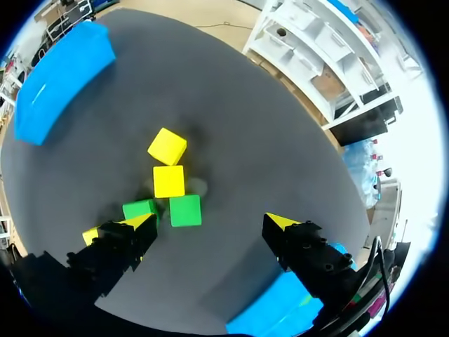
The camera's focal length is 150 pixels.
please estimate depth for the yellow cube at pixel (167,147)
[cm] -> about 13.7 cm
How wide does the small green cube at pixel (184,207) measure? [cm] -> about 2.8 cm
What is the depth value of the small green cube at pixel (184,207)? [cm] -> about 13.2 cm
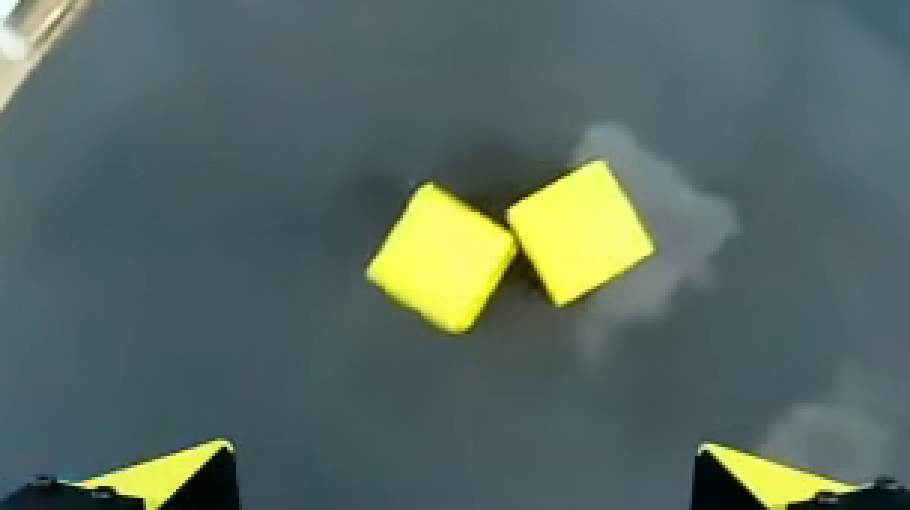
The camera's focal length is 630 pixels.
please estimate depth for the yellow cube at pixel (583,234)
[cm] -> about 16.9 cm
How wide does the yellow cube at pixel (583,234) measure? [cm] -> about 3.1 cm
